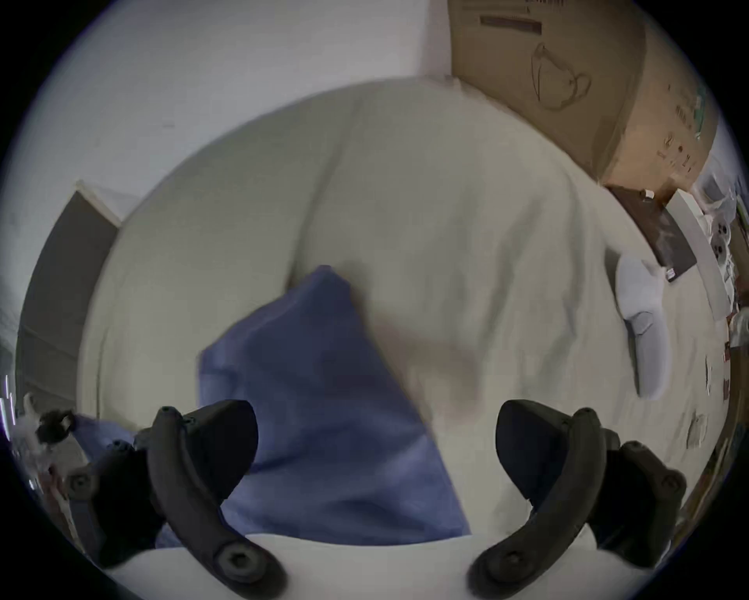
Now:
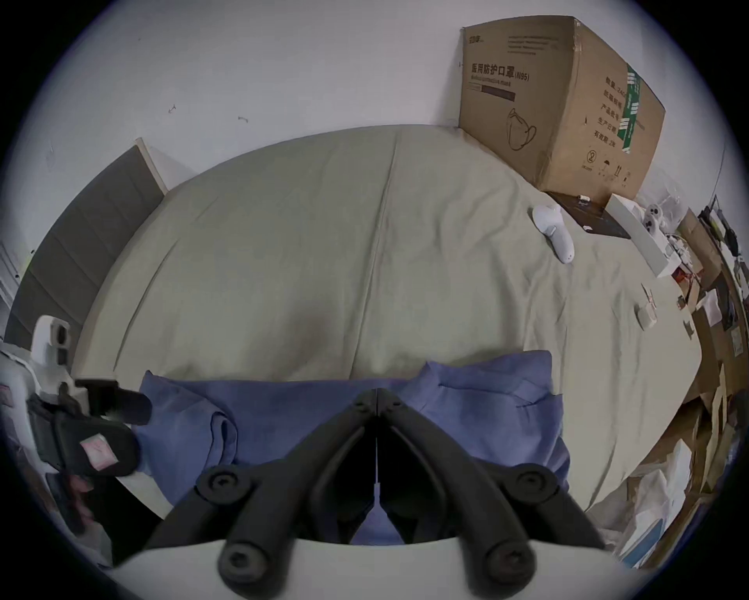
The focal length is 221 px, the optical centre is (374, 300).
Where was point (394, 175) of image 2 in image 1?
[329, 187]
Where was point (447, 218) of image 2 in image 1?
[433, 336]
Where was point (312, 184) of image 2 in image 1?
[205, 234]
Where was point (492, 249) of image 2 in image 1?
hidden
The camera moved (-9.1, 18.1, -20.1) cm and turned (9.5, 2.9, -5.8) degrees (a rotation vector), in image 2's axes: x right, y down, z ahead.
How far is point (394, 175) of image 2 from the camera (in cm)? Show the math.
In image 1: (329, 187)
Lens distortion: too large to triangulate
Depth ≈ 42.9 cm
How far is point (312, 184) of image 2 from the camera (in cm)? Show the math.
In image 1: (205, 234)
Lens distortion: too large to triangulate
Depth ≈ 43.3 cm
